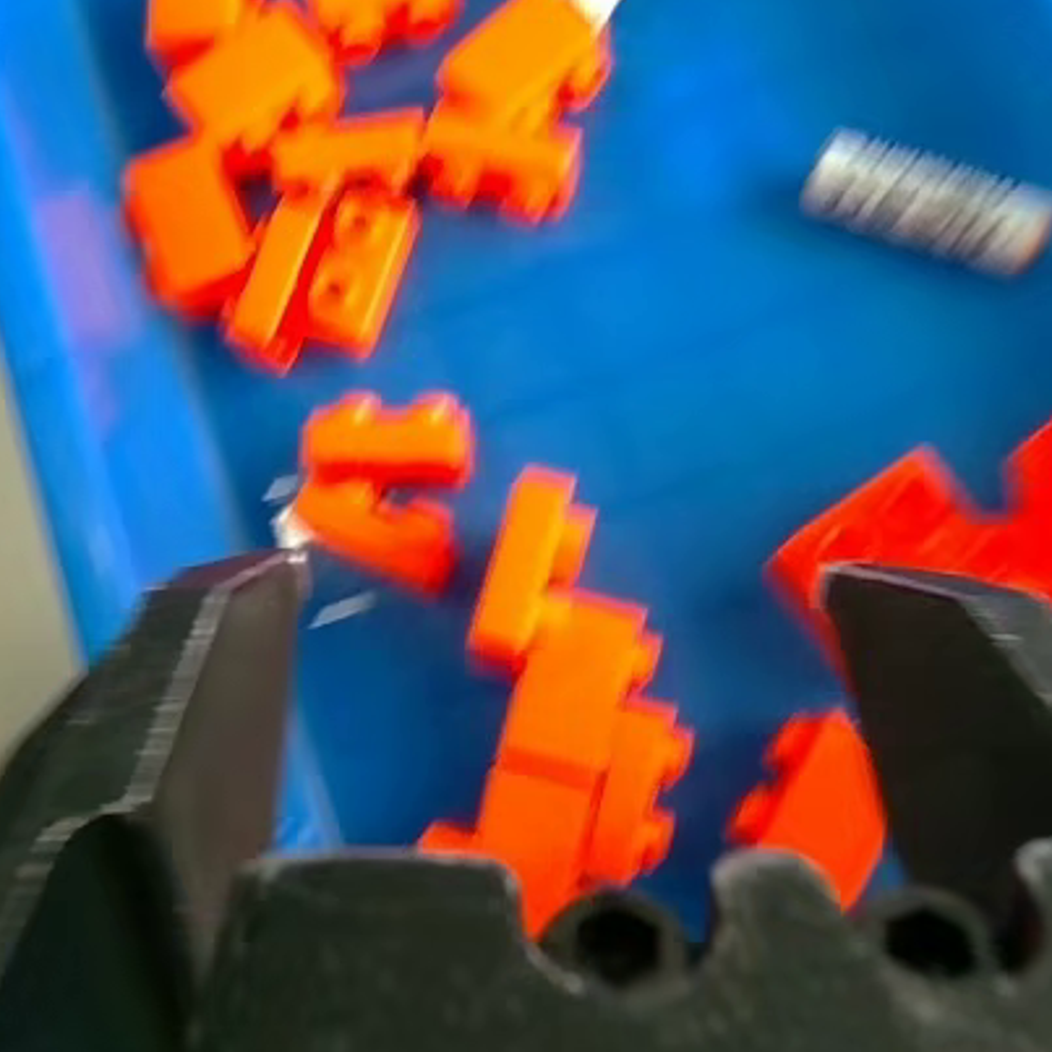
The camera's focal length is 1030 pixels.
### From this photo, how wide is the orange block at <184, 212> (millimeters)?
21 mm

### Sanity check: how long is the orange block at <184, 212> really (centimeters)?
3.4 cm

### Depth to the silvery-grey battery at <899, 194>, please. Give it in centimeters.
19.9 cm

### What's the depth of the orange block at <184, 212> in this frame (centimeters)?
19.8 cm

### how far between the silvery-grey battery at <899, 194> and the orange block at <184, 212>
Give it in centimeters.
13.9 cm

